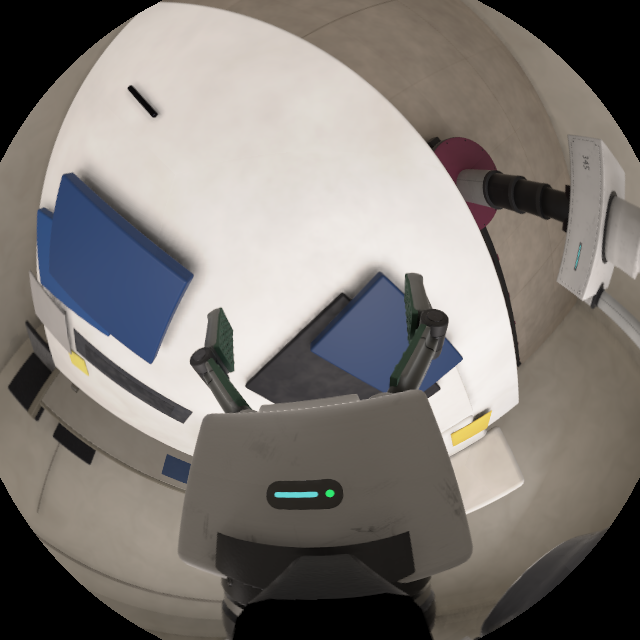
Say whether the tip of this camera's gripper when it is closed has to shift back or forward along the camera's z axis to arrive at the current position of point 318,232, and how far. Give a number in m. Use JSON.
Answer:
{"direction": "forward", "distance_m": 0.209}

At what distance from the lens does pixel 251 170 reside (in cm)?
29.1

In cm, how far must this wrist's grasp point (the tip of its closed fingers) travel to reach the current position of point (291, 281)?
27.2

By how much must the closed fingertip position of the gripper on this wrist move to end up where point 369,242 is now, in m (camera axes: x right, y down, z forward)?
(0.099, -0.134, 0.224)

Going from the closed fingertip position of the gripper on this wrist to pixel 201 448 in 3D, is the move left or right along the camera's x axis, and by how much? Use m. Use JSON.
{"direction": "left", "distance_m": 0.032}

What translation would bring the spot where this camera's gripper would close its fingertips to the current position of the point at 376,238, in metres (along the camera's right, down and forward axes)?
(0.112, -0.141, 0.220)

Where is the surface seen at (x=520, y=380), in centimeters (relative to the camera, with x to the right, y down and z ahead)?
(270.7, 81.7, 191.8)

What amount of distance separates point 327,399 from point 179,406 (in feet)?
2.775

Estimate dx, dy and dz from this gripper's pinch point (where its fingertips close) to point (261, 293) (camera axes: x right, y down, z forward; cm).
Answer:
(-11.5, -4.1, 26.9)

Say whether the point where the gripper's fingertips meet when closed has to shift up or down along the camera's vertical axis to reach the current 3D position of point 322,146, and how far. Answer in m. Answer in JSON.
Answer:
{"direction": "up", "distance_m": 0.277}

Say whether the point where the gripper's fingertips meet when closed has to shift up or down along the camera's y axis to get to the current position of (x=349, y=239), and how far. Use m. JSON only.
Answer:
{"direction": "up", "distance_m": 0.136}

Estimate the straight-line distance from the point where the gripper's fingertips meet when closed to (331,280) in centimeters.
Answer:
27.4

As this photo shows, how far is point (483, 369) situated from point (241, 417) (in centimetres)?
91.4

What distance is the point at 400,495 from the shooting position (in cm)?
3.5

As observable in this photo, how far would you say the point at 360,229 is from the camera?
367 millimetres

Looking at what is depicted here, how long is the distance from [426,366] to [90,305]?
665 millimetres

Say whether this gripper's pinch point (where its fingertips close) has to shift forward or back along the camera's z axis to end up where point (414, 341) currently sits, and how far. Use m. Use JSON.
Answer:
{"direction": "back", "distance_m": 0.065}

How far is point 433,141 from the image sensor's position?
2.323 feet

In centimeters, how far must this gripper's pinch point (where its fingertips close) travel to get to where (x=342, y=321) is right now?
26.4

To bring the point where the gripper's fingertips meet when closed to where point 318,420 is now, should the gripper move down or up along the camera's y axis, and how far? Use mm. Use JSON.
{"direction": "down", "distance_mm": 42}
